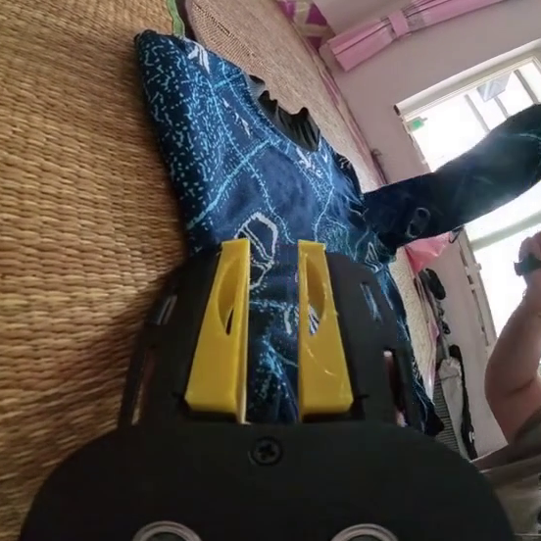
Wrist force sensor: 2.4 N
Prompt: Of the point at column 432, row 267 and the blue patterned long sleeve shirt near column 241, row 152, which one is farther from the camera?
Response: Between the blue patterned long sleeve shirt near column 241, row 152 and the point at column 432, row 267, the one lying at greater depth is the point at column 432, row 267.

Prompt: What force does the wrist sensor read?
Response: 2.4 N

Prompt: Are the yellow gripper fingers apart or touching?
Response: Apart

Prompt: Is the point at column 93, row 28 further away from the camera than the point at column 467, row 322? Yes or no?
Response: No

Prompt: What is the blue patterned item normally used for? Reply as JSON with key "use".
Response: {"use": "wearing as clothing"}

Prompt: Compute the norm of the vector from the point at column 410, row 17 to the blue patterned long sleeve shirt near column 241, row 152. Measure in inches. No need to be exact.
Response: The distance of the point at column 410, row 17 from the blue patterned long sleeve shirt near column 241, row 152 is about 77 inches.

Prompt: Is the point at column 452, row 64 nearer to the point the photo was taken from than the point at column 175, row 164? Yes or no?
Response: No

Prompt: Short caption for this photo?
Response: Gripper facing a blue patterned garment

